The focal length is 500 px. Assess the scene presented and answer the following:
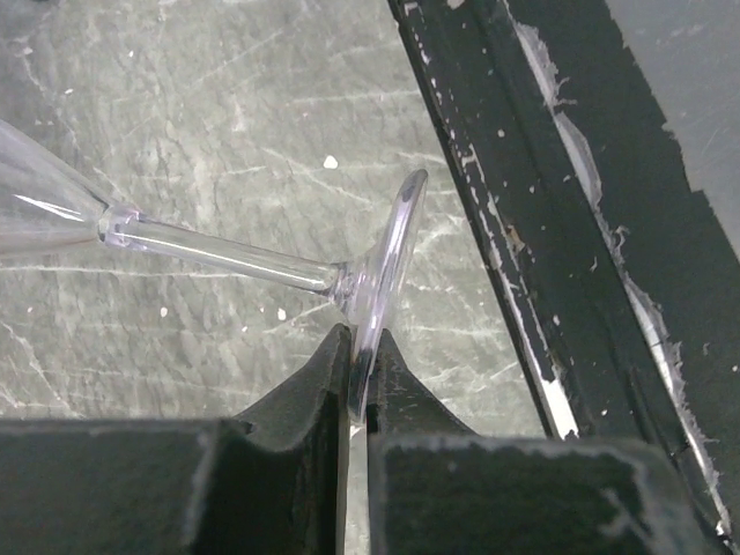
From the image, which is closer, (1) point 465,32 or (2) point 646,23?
(2) point 646,23

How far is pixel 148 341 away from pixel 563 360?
27.8cm

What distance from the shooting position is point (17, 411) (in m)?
0.39

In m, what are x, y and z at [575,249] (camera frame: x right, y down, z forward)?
(0.115, -0.016, 0.276)

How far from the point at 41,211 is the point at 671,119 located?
0.30m

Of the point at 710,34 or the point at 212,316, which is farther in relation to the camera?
the point at 212,316

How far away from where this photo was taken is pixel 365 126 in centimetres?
33.3

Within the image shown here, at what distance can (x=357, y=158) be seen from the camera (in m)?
0.33

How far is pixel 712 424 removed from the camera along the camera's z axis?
23.8 cm

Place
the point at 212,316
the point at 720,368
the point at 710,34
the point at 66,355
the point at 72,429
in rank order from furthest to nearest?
the point at 66,355
the point at 212,316
the point at 710,34
the point at 720,368
the point at 72,429

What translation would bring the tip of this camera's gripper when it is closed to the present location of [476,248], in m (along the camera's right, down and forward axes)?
(0.065, -0.036, 0.146)

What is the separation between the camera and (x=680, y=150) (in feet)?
0.87

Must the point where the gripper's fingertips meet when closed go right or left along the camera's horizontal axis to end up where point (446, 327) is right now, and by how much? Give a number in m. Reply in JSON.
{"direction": "right", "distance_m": 0.047}

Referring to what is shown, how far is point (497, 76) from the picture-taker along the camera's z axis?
308mm

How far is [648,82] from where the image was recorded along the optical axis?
27.6cm

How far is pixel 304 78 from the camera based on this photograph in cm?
35.5

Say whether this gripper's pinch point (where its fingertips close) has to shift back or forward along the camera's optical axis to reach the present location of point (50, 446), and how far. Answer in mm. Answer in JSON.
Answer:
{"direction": "back", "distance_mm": 115}

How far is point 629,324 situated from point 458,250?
4.02 inches

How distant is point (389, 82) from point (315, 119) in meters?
0.06

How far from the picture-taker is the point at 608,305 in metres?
0.26

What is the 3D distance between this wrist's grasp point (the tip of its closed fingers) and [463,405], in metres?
0.15

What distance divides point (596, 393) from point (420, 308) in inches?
4.23

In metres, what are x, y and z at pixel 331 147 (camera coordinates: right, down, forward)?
(-0.026, -0.088, 0.339)

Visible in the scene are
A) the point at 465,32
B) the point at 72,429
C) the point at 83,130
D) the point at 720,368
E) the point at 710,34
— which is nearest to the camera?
the point at 72,429

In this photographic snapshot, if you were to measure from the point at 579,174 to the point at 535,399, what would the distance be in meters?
0.13

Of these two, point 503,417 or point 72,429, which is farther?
point 503,417

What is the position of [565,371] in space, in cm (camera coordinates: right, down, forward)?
(10.7, 5.1, 26.7)
